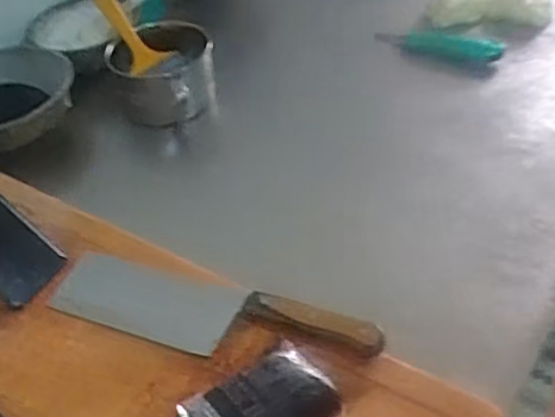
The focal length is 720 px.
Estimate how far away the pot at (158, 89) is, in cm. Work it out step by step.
Edge pixels: (106, 66), (213, 66)
Actual span ≈ 12.5 cm
Span in pixels = 213 − 106 = 107 px
Distance from the camera = focal length × actual span ÷ span in pixels = 720 × 12.5 ÷ 107 = 84.1 cm
